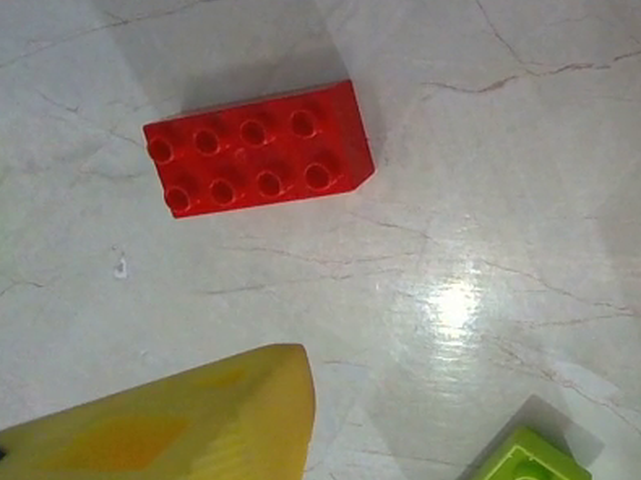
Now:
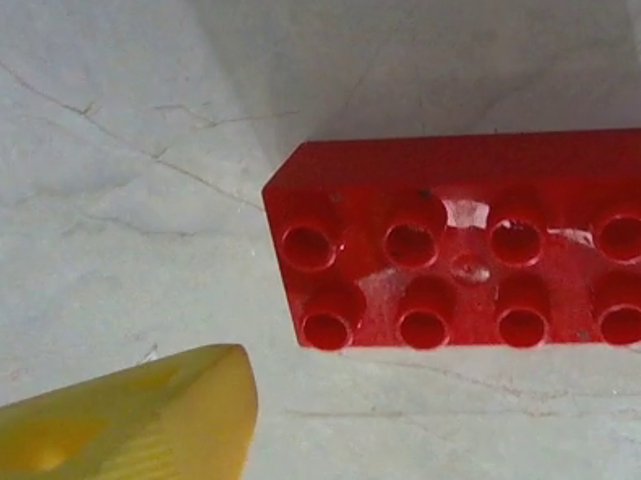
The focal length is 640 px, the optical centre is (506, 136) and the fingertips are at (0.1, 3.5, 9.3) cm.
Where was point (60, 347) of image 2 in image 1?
[75, 259]
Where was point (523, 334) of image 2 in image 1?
[269, 188]
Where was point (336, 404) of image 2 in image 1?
[226, 283]
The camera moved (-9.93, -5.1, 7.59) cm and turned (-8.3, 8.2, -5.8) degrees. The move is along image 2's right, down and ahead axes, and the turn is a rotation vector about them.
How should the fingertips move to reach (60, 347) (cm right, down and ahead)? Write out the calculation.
In image 1: (75, 259)
Lens distortion: small
Without the rotation = (75, 259) rotated by (8.3, -8.2, 5.8) degrees = (-73, 120)
Disparity in y = 120 - 347 = -227 px
Pixels from centre = 120 - 136 = -16 px
Depth = (focal length * move down - pixels from centre * move ahead) / disparity = (640 * (-5.1) - (-16) * 7.59) / (-227) = (-3264 - (-121.44)) / (-227) = -3142.56 / (-227) = 13.8 cm
Right of the camera: about -9.8 cm
Down from the camera: about 4.6 cm
Offset = (right, down, depth) - fingertips = (-9.8, 4.6, 13.8) - (0.1, 3.5, 9.3) = (-9.9, 1.1, 4.5) cm
Between the fingers? no
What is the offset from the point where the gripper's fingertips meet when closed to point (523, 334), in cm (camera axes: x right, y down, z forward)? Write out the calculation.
In image 1: (269, 188)
Lens distortion: small
Without the rotation = (269, 188) rotated by (8.3, -8.2, 5.8) degrees = (158, 65)
Disparity in x = 158 - 523 = -365 px
Pixels from centre = 158 - 506 = -348 px
Depth = (focal length * move right - pixels from centre * move ahead) / disparity = (640 * (-9.93) - (-348) * 7.59) / (-365) = (-6355.2 - (-2641.32)) / (-365) = -3713.88 / (-365) = 10.2 cm
Right of the camera = (x - centre x) * depth / focal length = (523 - 506) * 10.2 / 640 = 0.3 cm
Down from the camera = (y - centre y) * depth / focal length = (334 - 136) * 10.2 / 640 = 3.2 cm
Offset = (right, down, depth) - fingertips = (0.3, 3.2, 10.2) - (0.1, 3.5, 9.3) = (0.2, -0.3, 0.9) cm
Between the fingers? maybe
